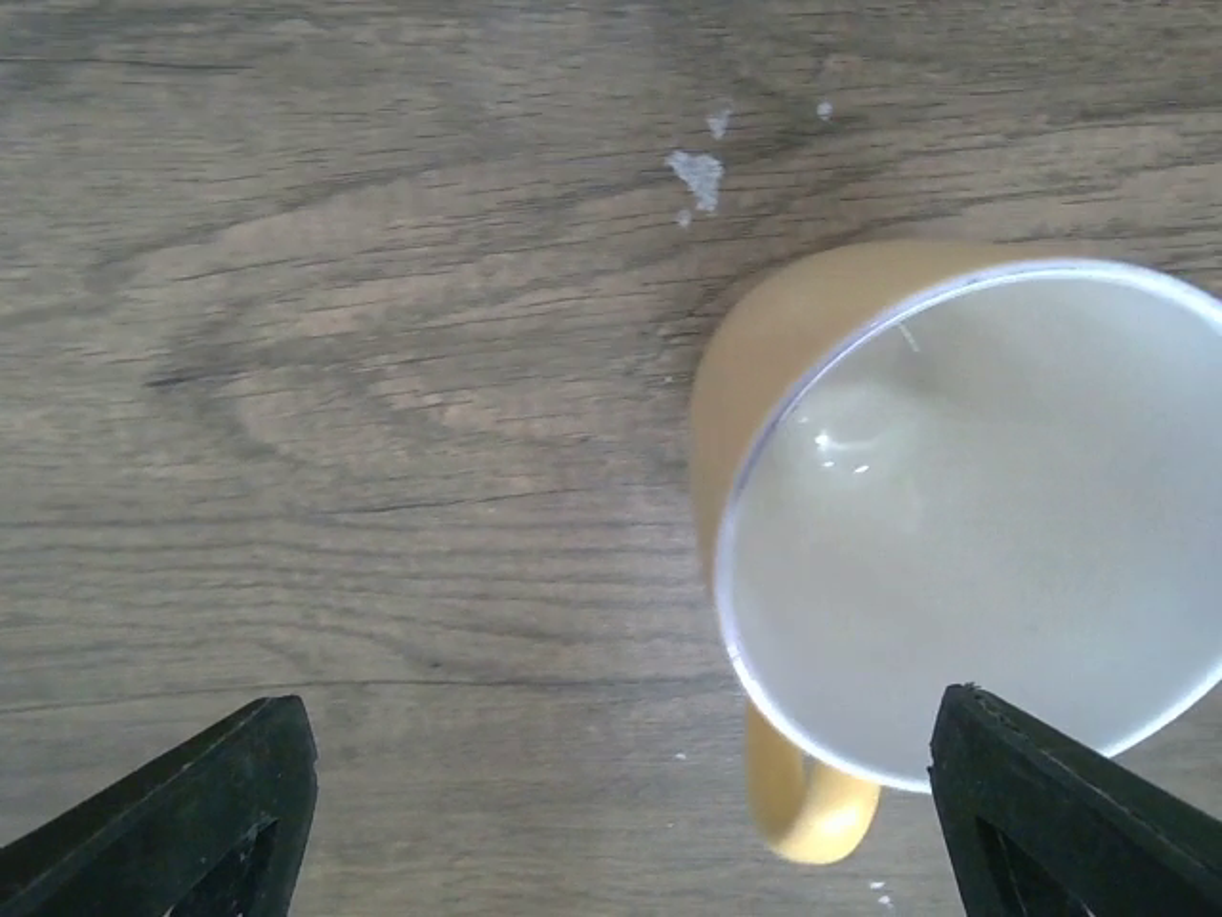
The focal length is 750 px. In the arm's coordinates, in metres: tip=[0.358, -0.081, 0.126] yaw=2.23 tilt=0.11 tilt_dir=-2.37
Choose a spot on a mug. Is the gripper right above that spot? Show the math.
Mug: at (1024, 514)
Spot straight below the gripper: (627, 454)
Gap right in the picture ≈ 0.081 m
Gap up in the picture ≈ 0.004 m
Picture right, in the arm's axes = (cos(yaw), sin(yaw)) = (cos(2.23), sin(2.23)) = (-0.612, 0.790)
Picture up, in the arm's axes = (-sin(yaw), cos(yaw)) = (-0.790, -0.612)
Move = gap right * picture right + gap up * picture up = 0.081 * (-0.612, 0.790) + 0.004 * (-0.790, -0.612) = (-0.053, 0.062) m
Target = tip + move = (0.358, -0.081) + (-0.053, 0.062) = (0.305, -0.019) m
Length of the move = sqrt((-0.053)^2 + 0.062^2) = 0.082 m
Lined up (within 0.02 m)? 0.082 >= 0.02, so no
